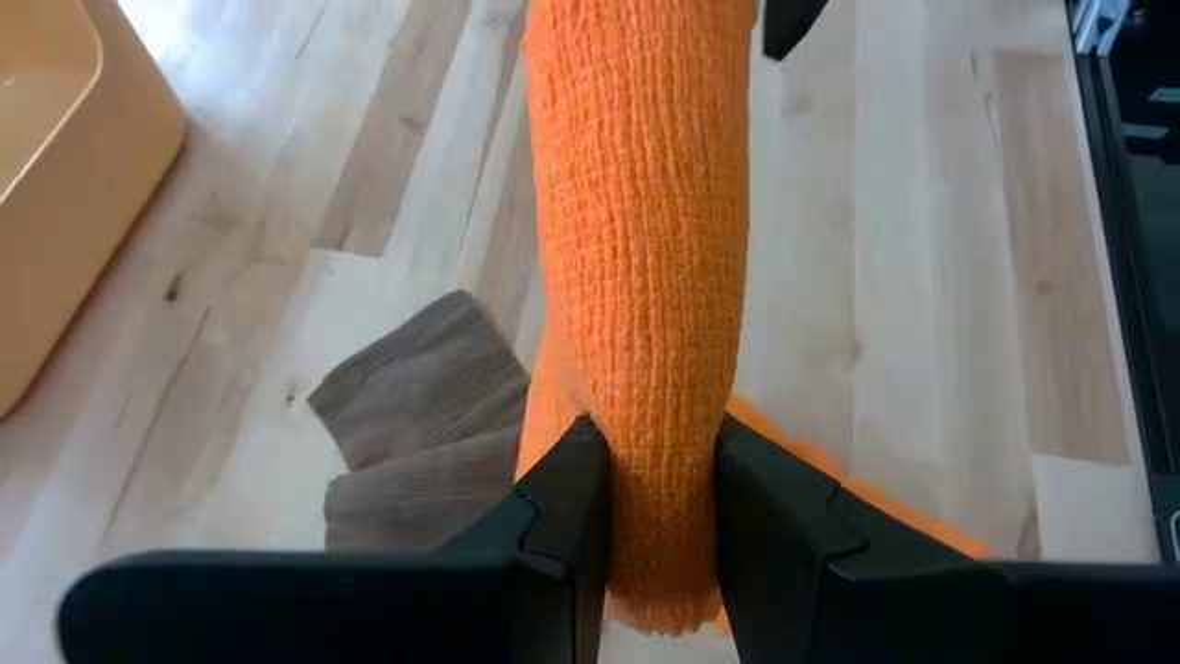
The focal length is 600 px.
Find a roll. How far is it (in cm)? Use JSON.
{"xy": [642, 220], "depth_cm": 9.3}
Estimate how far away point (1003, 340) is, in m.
0.320
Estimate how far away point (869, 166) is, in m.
0.364
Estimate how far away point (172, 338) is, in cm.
33.1
